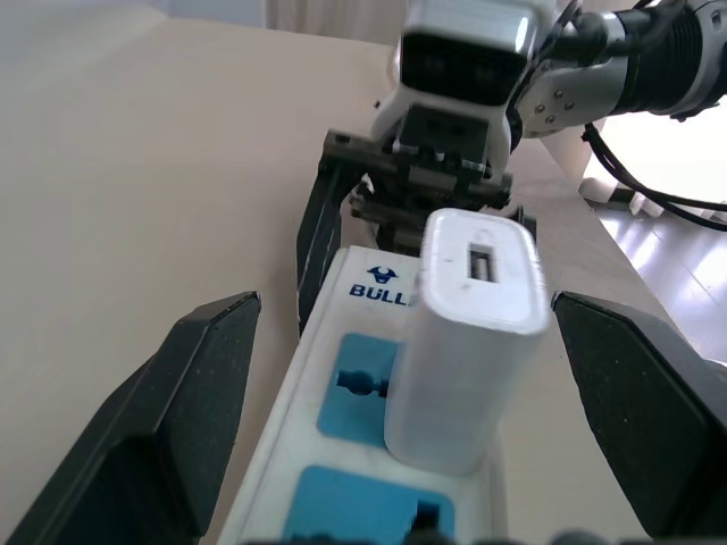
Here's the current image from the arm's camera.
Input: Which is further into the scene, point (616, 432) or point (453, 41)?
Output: point (453, 41)
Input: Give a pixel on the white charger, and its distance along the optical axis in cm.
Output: (465, 342), 8.8 centimeters
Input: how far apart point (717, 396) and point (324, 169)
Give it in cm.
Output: 16.3 centimeters
